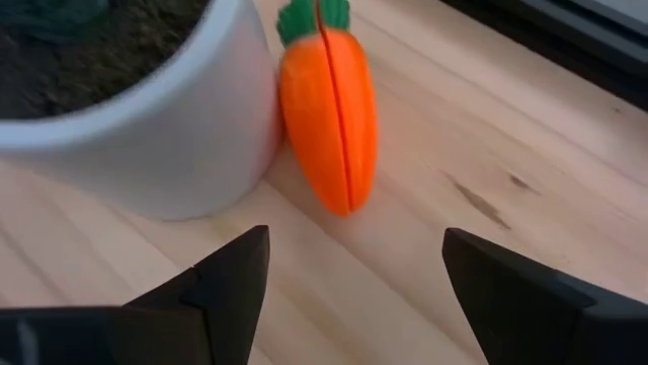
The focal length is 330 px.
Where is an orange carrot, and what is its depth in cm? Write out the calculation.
Location: (325, 80)
Edge pixels: (284, 113), (373, 98)
Span in pixels = √((373 − 284)² + (113 − 98)²) = 90 px
Real span ≈ 3.4 cm
Depth = focal length × real span / span in pixels = 330 × 3.4 / 90 = 12.5 cm
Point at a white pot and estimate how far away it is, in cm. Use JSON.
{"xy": [167, 148], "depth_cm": 8.6}
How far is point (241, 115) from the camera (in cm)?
10.3
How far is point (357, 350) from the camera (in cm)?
12.5
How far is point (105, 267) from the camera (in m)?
0.141
